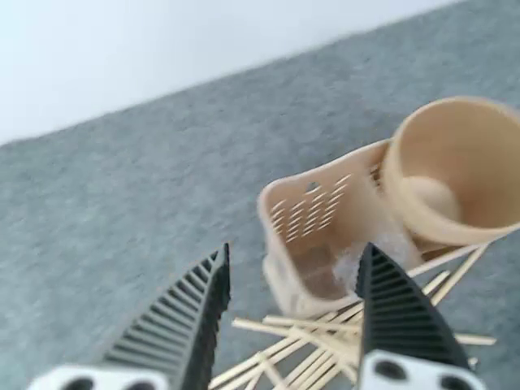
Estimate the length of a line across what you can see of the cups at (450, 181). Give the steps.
Physical size: about 7.8 cm
Edges: (450, 97), (450, 244)
Size in pixels = 244 - 97 = 147 px
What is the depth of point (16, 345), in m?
0.325
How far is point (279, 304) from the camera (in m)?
0.334
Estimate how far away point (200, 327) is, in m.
0.091
